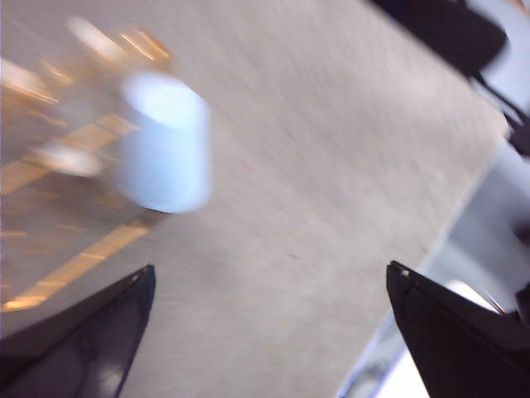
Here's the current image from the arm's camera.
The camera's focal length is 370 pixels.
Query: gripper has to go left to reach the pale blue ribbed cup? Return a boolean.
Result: True
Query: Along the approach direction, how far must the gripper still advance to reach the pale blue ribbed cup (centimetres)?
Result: About 21.1 cm
